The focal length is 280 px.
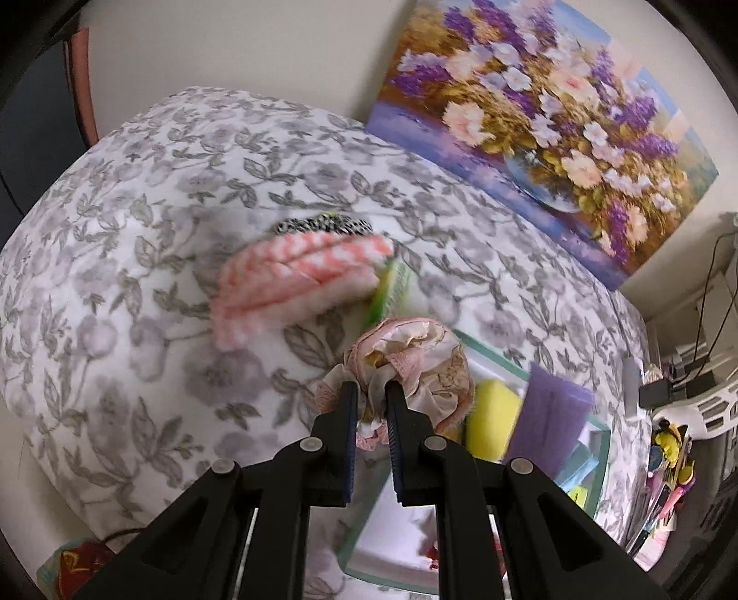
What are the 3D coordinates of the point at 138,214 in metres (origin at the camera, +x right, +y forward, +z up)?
(-0.274, 0.238, 0.122)

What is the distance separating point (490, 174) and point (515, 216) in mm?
85

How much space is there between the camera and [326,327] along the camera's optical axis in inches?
10.00

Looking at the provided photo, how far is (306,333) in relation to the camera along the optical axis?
9.75 inches

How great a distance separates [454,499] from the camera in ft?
0.175

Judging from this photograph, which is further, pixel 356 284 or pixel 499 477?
pixel 356 284

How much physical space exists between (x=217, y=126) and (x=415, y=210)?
36.6cm

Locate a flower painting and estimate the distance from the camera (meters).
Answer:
(544,120), 0.287 meters

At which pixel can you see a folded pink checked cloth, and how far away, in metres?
(300, 281), 0.220 metres

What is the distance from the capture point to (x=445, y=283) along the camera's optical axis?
309 mm

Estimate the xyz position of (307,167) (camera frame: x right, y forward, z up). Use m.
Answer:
(-0.082, 0.342, 0.204)

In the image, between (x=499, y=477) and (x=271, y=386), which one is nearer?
(x=499, y=477)

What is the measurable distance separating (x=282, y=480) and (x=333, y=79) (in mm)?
596

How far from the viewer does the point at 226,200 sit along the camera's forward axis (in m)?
0.287

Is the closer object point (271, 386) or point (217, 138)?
point (271, 386)

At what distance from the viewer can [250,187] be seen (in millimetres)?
304

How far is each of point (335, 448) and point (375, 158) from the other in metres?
0.419

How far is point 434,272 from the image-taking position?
0.312 meters

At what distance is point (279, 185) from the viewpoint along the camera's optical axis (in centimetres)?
31.6

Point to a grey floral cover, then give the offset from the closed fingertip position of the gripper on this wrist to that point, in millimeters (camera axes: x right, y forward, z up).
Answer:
(138, 230), offset (-270, 110, 137)
